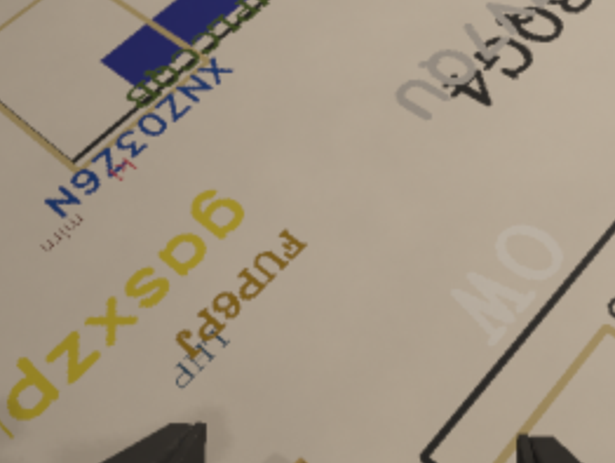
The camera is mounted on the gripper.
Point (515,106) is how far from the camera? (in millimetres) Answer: Looks like 393 millimetres.
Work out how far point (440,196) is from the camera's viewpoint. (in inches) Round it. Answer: Somewhere near 15 inches.
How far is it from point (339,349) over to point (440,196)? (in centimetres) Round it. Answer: Straight line: 7 centimetres.
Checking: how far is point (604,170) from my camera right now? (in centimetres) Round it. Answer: The camera is 37 centimetres from point (604,170).
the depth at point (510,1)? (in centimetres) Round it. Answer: Point (510,1) sits about 42 centimetres away.
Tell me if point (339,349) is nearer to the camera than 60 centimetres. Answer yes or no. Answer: yes
